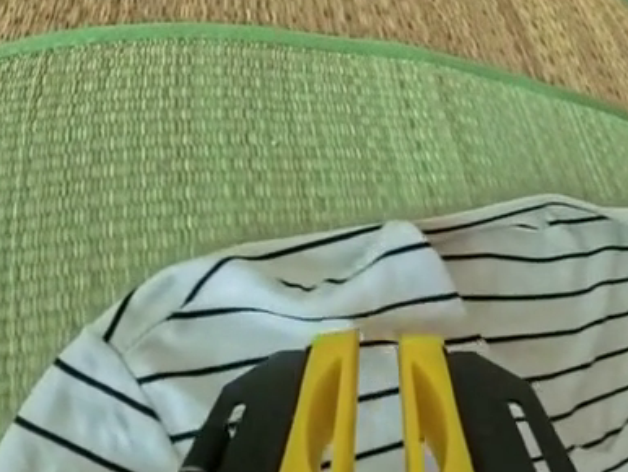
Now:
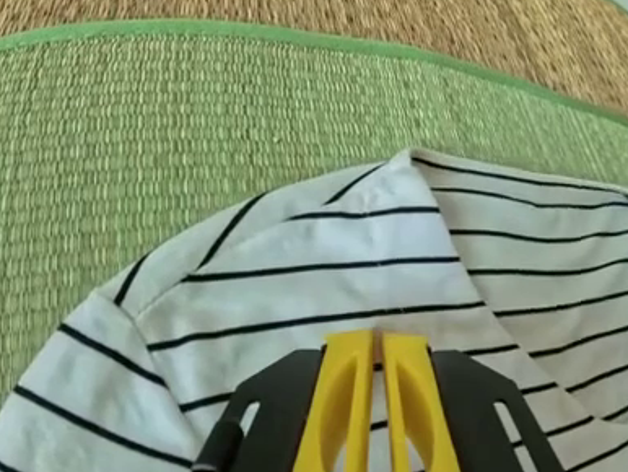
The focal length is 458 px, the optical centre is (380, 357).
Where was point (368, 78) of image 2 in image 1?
[365, 79]
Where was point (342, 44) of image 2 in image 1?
[339, 45]
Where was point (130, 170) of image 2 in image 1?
[135, 176]
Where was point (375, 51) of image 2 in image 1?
[371, 51]
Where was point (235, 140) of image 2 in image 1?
[234, 145]
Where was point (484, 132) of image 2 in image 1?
[478, 131]
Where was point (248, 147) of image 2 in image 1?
[247, 151]
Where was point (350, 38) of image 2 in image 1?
[348, 37]
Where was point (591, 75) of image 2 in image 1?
[590, 68]
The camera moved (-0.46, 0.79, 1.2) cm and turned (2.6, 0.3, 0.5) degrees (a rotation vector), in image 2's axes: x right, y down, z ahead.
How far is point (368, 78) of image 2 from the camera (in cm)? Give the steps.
Same point in image 1: (365, 79)
Lens distortion: too large to triangulate
Depth ≈ 22.8 cm
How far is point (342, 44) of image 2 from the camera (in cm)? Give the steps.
Same point in image 1: (339, 45)
Lens distortion: too large to triangulate
Depth ≈ 22.7 cm
